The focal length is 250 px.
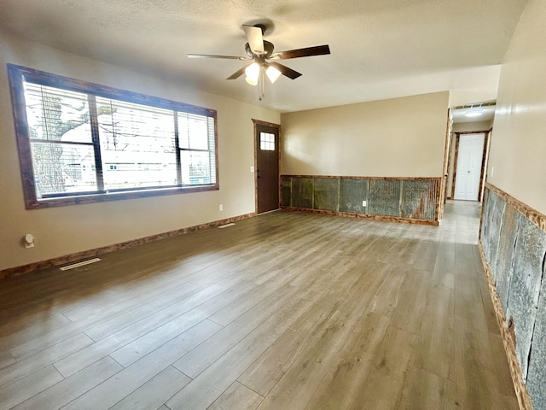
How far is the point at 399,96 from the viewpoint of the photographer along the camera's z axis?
5.12 m

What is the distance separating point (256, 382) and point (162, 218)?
3.38 meters

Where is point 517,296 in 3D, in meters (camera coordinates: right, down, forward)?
(1.53, 0.57, 1.58)

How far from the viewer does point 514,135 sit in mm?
2236

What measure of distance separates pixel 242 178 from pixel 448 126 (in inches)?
172

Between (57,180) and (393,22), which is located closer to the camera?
(393,22)

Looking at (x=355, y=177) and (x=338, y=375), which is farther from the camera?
(x=355, y=177)

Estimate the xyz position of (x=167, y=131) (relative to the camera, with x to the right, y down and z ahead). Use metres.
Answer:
(-1.77, -1.23, 4.25)

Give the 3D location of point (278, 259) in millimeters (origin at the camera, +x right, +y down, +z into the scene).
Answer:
(71, 695, 3244)

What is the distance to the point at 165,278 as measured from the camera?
269 centimetres

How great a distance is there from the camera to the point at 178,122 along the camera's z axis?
4398mm

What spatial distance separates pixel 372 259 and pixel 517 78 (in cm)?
230

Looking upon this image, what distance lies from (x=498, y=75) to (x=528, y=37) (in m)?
2.28

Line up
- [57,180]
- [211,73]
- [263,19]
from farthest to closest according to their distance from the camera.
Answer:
[211,73]
[57,180]
[263,19]

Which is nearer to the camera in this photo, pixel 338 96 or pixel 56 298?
pixel 56 298

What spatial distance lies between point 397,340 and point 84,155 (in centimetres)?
395

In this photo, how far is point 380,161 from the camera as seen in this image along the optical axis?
18.2 feet

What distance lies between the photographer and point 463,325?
1.89m

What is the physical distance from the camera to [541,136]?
1.52 meters

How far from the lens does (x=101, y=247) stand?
347cm

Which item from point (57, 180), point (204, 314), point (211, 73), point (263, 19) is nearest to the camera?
point (204, 314)

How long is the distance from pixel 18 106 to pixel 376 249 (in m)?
4.65

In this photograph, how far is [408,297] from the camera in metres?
2.29
